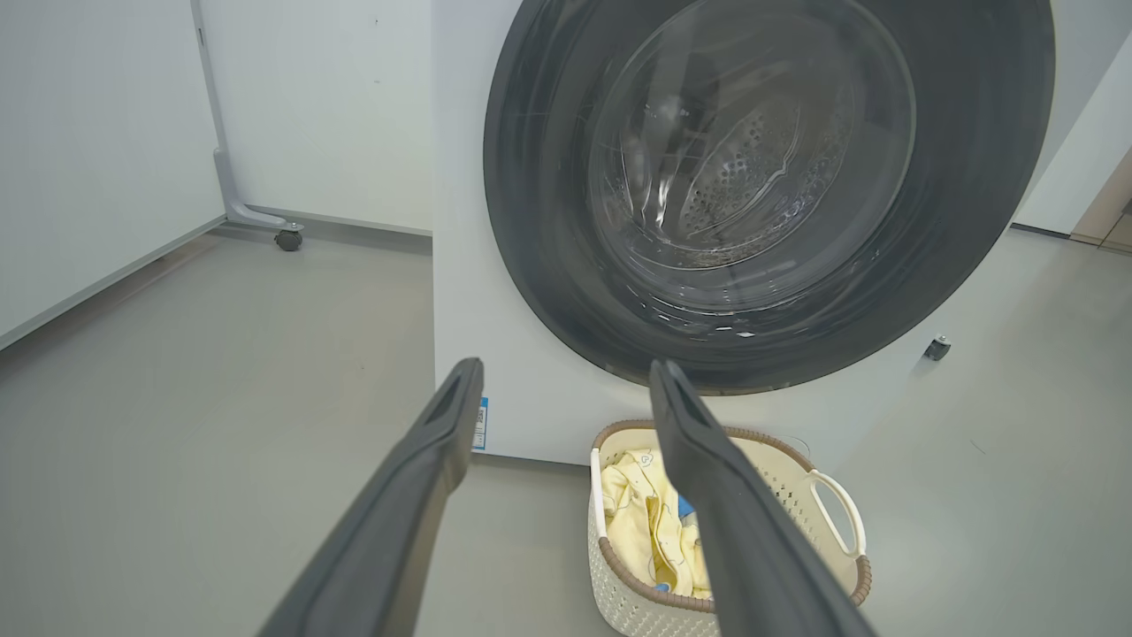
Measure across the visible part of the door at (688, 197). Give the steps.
Real span ≈ 47.4 cm
Edges: (486, 197), (1021, 197)
Span in the image = 1021 - 486 = 535 px
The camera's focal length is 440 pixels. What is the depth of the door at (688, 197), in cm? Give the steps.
Distance from the camera = focal length × real span / span in the image = 440 × 47.4 / 535 = 39.0 cm
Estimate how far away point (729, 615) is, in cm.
6.3
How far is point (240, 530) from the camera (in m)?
0.514
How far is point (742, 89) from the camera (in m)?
0.396
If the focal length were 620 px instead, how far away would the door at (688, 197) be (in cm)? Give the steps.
Distance from the camera = focal length × real span / span in the image = 620 × 47.4 / 535 = 54.9 cm
